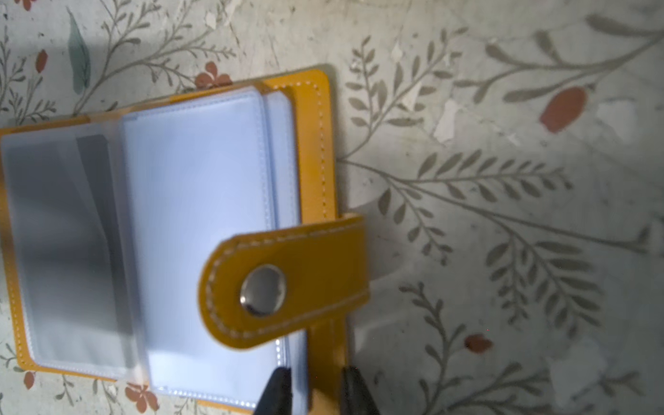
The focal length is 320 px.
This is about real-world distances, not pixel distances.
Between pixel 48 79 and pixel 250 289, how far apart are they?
0.474 feet

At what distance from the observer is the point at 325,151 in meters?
0.094

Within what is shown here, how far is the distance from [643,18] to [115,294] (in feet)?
0.567

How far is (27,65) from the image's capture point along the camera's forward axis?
0.135 metres

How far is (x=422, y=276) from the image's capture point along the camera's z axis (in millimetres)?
94

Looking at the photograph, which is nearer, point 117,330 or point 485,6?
point 485,6

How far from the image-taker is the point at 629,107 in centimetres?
7.6

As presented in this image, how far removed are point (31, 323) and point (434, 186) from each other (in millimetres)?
175

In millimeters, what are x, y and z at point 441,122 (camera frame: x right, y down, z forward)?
(29, -22, 88)

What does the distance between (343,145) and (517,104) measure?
0.046 meters

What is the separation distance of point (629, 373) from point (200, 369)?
122 mm

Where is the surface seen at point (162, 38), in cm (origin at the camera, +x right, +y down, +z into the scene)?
(-6.1, -5.7, 11.2)

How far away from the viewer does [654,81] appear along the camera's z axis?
2.92 inches

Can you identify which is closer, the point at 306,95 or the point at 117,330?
the point at 306,95

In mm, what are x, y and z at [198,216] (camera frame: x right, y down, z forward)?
(-44, 3, 104)

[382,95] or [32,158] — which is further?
[32,158]

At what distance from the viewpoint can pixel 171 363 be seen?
114 mm

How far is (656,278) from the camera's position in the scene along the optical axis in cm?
7.8

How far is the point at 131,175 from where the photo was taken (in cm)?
11.0

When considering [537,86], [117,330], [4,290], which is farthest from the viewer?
[4,290]

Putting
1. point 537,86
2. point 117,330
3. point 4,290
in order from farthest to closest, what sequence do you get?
1. point 4,290
2. point 117,330
3. point 537,86

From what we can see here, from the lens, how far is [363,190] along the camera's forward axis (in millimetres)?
96

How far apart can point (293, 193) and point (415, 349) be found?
0.057 m
